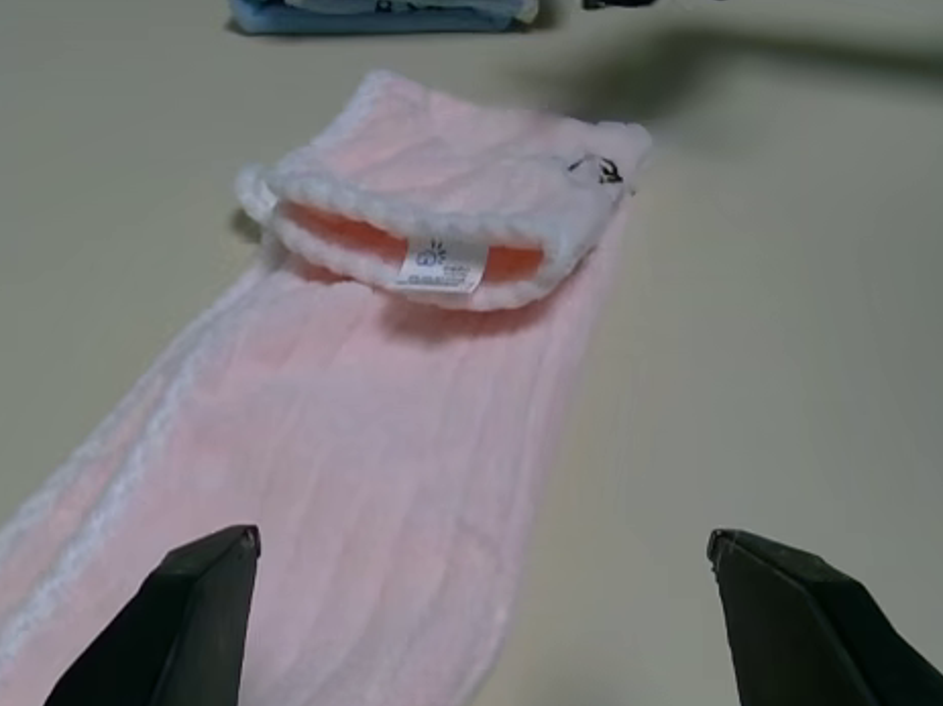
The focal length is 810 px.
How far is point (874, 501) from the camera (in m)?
0.219
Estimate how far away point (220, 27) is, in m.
0.476
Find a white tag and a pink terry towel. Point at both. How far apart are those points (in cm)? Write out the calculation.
White tag: at (438, 265), depth ≈ 24.9 cm
Pink terry towel: at (361, 405), depth ≈ 23.3 cm
Difference across the image ≈ 5.0 cm
Depth difference = 24.9 − 23.3 = 1.6 cm
Straight-line distance = √(difference across the image² + depth difference²) = √(5.0² + 1.6²) = 5.2 cm
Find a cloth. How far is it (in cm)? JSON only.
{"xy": [487, 9], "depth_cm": 45.2}
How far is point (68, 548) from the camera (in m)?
0.207
